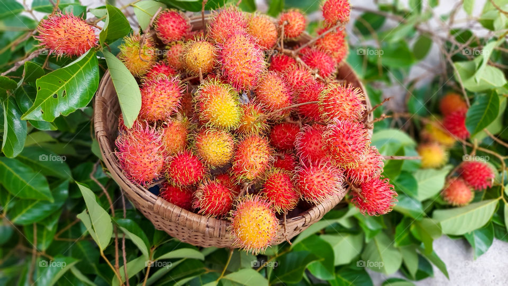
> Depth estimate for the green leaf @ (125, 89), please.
41.0 centimetres.
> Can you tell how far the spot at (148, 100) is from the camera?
42.1 centimetres.
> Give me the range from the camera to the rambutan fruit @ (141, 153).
40.5 centimetres.
